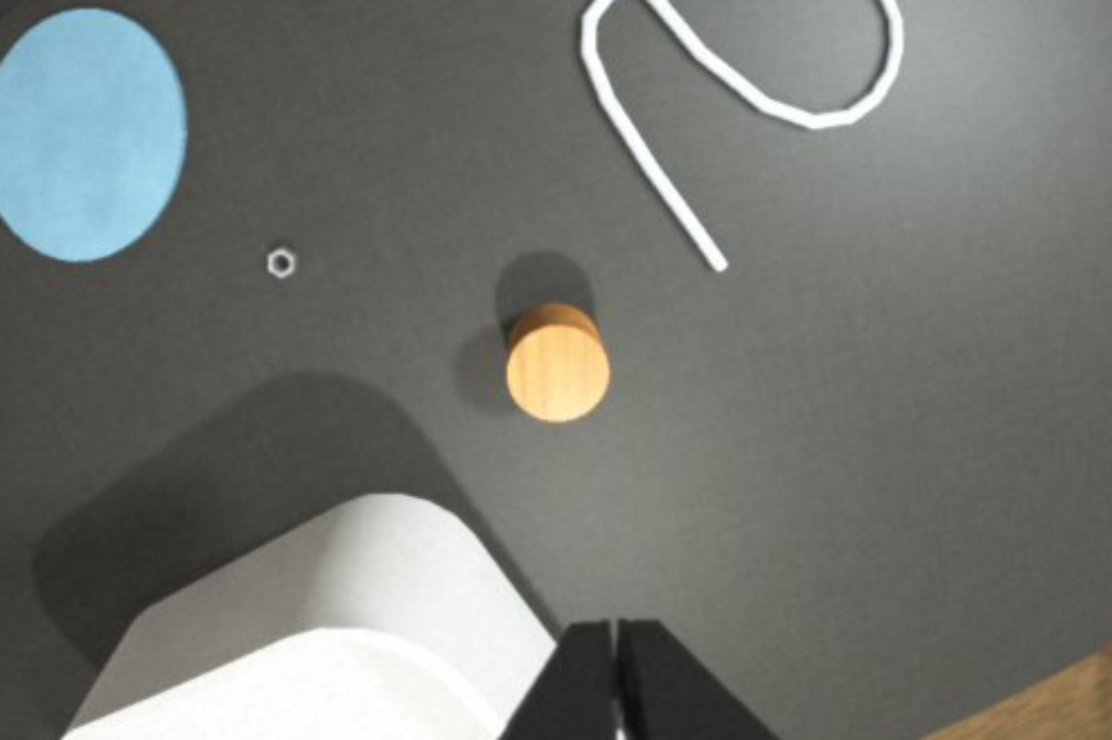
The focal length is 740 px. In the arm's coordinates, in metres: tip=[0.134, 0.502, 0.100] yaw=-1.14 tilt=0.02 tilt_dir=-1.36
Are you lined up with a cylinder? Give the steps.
Cylinder: at (556, 364)
Where the gripper would land: (563, 355)
Error right in the image ~ -0.003 m
Error up in the image ~ -0.003 m
Image right, in the arm's axes = (cos(yaw), sin(yaw)) = (cos(-1.14), sin(-1.14)) = (0.418, -0.909)
Image up, in the arm's axes = (-sin(yaw), cos(yaw)) = (0.909, 0.418)
Move = error right * image right + error up * image up = -0.003 * (0.418, -0.909) + (-0.003) * (0.909, 0.418) = (-0.004, 0.001) m
New position = tip + move = (0.134, 0.502) + (-0.004, 0.001) = (0.130, 0.503) m
Length of the move = sqrt((-0.004)**2 + 0.001**2) = 0.004 m
Lined up (within 0.02 m)? 0.004 < 0.02, so yes
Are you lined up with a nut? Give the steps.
Nut: at (274, 262)
Where the gripper would land: (563, 355)
Error right in the image ~ -0.105 m
Error up in the image ~ 0.032 m
Image right, in the arm's axes = (cos(yaw), sin(yaw)) = (cos(-1.14), sin(-1.14)) = (0.418, -0.909)
Image up, in the arm's axes = (-sin(yaw), cos(yaw)) = (0.909, 0.418)
Move = error right * image right + error up * image up = -0.105 * (0.418, -0.909) + 0.032 * (0.909, 0.418) = (-0.015, 0.109) m
New position = tip + move = (0.134, 0.502) + (-0.015, 0.109) = (0.119, 0.611) m
Length of the move = sqrt((-0.015)**2 + 0.109**2) = 0.110 m
Lined up (within 0.02 m)? 0.110 >= 0.02, so no
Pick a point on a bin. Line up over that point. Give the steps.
Bin: at (319, 729)
Where the gripper would land: (563, 355)
Error right in the image ~ -0.129 m
Error up in the image ~ -0.208 m
Image right, in the arm's axes = (cos(yaw), sin(yaw)) = (cos(-1.14), sin(-1.14)) = (0.418, -0.909)
Image up, in the arm's axes = (-sin(yaw), cos(yaw)) = (0.909, 0.418)
Move = error right * image right + error up * image up = -0.129 * (0.418, -0.909) + (-0.208) * (0.909, 0.418) = (-0.243, 0.030) m
New position = tip + move = (0.134, 0.502) + (-0.243, 0.030) = (-0.109, 0.532) m
Length of the move = sqrt((-0.243)**2 + 0.030**2) = 0.245 m
Lined up before the move (within 0.02 m)? 0.245 >= 0.02, so no
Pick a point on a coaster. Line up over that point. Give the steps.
Coaster: at (84, 134)
Where the gripper would land: (563, 355)
Error right in the image ~ -0.180 m
Error up in the image ~ 0.090 m
Image right, in the arm's axes = (cos(yaw), sin(yaw)) = (cos(-1.14), sin(-1.14)) = (0.418, -0.909)
Image up, in the arm's axes = (-sin(yaw), cos(yaw)) = (0.909, 0.418)
Move = error right * image right + error up * image up = -0.180 * (0.418, -0.909) + 0.090 * (0.909, 0.418) = (0.007, 0.201) m
New position = tip + move = (0.134, 0.502) + (0.007, 0.201) = (0.141, 0.703) m
Length of the move = sqrt(0.007**2 + 0.201**2) = 0.201 m
Lined up before the move (within 0.02 m)? 0.201 >= 0.02, so no
